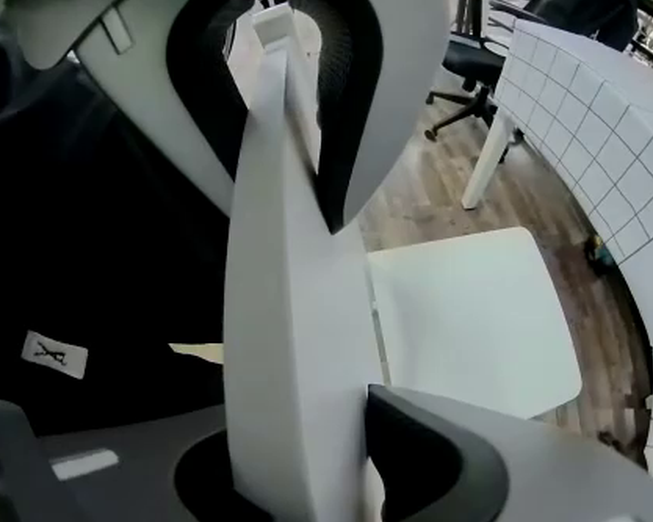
Need to know if point (539,143) is further from the camera than point (165,154).
yep
Need to know if point (553,212) is further from the camera than point (246,110).
yep
Need to know if point (495,206) is further from the camera than point (454,77).
nope
Say the depth of point (442,93). A rough figure will do. Say it as you would aloud.
one thousand one hundred seventy-six millimetres
What is the direct line distance between point (246,110) and point (539,143)? A rough figure will do. Say it as you would aloud.
six hundred forty-two millimetres
Kindly provide the distance between point (553,212) and point (495,206). A rough figure will do. Say it as you would aloud.
three hundred twenty-eight millimetres
